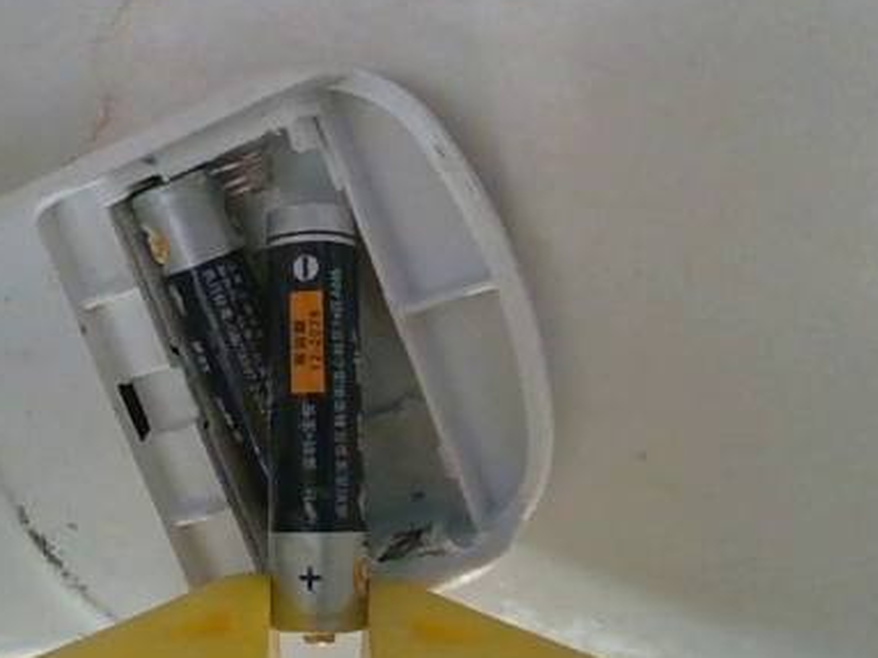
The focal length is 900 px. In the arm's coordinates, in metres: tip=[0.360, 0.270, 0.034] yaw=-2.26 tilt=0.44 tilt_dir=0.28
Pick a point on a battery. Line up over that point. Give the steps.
Battery: pixel (319, 523)
Where the gripper would land: (324, 622)
Error right in the image ≈ 0.000 m
Error up in the image ≈ 0.013 m
Image right, in the arm's axes = (cos(yaw), sin(yaw)) = (cos(-2.26), sin(-2.26)) = (-0.636, -0.772)
Image up, in the arm's axes = (-sin(yaw), cos(yaw)) = (0.772, -0.636)
Move = error right · image right + error up · image up = 0.000 · (-0.636, -0.772) + 0.013 · (0.772, -0.636) = (0.010, -0.008) m
Goal = tip + move = (0.360, 0.270) + (0.010, -0.008) = (0.370, 0.262) m
Length of the move = √(0.010² + (-0.008)²) = 0.013 m
Lined up already (within 0.02 m)? 0.013 < 0.02, so yes
